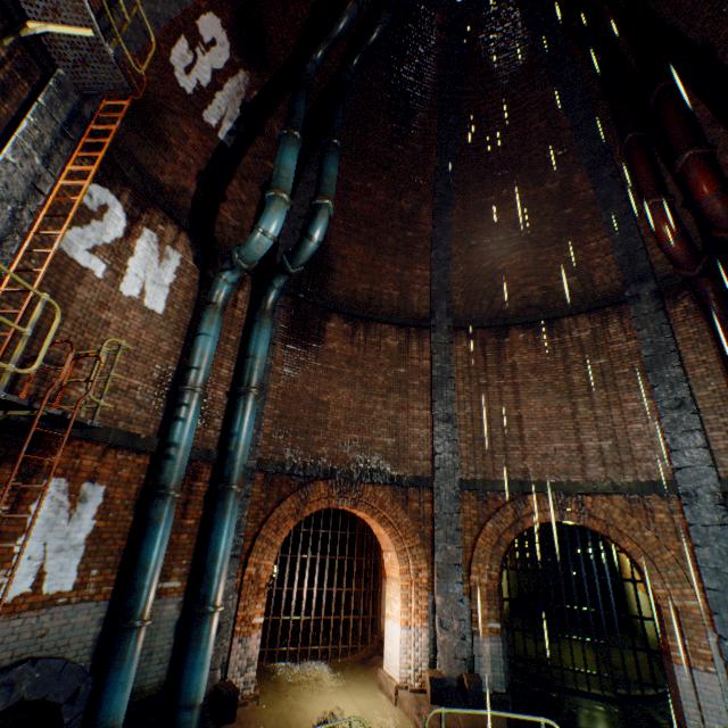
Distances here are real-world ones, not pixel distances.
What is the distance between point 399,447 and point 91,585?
23.4ft

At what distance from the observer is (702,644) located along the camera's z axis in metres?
6.99

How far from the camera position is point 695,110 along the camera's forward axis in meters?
9.02

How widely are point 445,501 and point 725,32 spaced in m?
12.7

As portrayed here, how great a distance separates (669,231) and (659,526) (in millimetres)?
6334

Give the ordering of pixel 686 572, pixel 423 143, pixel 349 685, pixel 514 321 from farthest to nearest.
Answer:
pixel 423 143
pixel 514 321
pixel 349 685
pixel 686 572

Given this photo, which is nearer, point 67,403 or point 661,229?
point 67,403

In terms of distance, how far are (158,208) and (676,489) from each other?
506 inches

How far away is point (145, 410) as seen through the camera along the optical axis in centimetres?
709

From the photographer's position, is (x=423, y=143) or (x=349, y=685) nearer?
(x=349, y=685)

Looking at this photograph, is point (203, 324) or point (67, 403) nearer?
point (67, 403)

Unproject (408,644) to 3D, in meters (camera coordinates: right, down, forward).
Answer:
(1.06, 6.63, 8.60)

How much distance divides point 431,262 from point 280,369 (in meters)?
6.40

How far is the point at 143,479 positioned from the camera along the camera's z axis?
270 inches

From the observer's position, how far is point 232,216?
974 cm

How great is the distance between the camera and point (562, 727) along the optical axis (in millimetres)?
8031

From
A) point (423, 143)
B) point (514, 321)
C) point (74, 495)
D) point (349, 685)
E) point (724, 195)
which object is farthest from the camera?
point (423, 143)

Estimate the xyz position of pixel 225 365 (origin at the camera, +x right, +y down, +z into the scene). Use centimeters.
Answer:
(-333, 4, 877)

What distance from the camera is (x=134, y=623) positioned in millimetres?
5809

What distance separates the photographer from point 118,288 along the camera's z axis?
22.6ft

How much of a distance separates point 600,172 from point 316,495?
39.7 feet

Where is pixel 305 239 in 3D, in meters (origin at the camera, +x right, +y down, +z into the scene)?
(-1.39, -2.95, 8.62)

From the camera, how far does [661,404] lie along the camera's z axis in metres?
8.56
